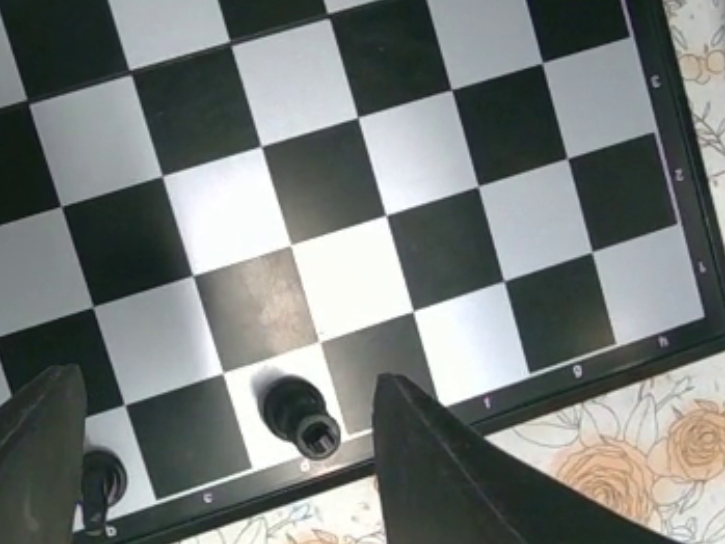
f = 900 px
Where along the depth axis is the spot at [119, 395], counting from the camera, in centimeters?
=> 26.5
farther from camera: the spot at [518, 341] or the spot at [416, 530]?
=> spot at [518, 341]
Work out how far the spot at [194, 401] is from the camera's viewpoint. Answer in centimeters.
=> 27.1
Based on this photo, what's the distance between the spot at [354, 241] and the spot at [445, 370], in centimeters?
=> 5.1
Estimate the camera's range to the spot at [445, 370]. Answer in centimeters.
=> 29.2
